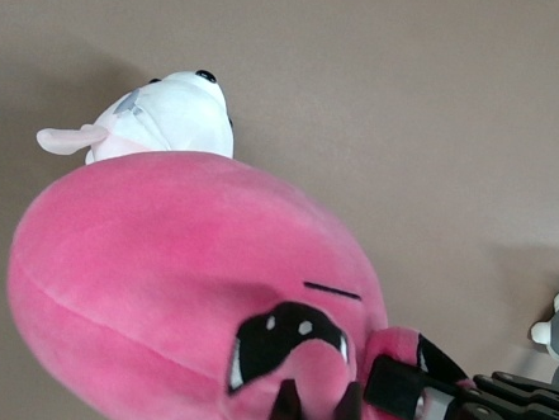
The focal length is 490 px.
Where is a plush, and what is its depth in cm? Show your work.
Location: (181, 282)
Edges: (99, 411), (336, 218)
Apparent span = sqrt((336 - 99)^2 + (411 - 218)^2) = 306 px
True span ≈ 12.4 cm
Distance from the camera = focal length * true span / apparent span = 490 * 12.4 / 306 = 19.9 cm
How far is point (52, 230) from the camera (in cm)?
19.3
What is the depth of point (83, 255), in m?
0.19
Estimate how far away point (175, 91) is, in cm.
35.4
